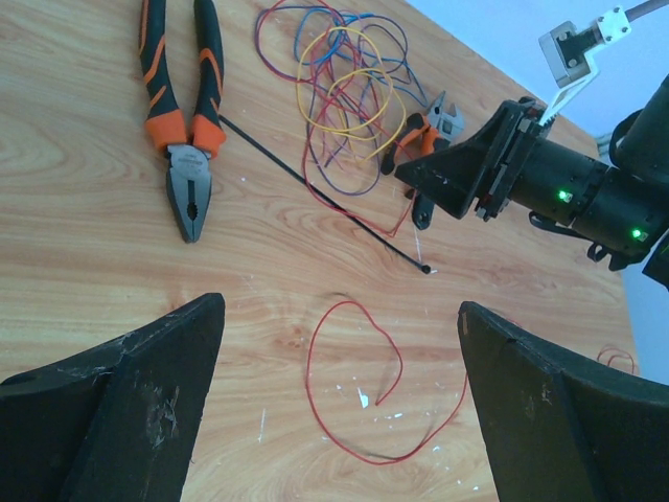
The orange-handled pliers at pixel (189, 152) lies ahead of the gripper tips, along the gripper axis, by 0.154 m.
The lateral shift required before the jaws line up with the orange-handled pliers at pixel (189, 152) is 0.109 m left.
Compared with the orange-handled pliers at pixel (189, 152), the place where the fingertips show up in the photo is lower.
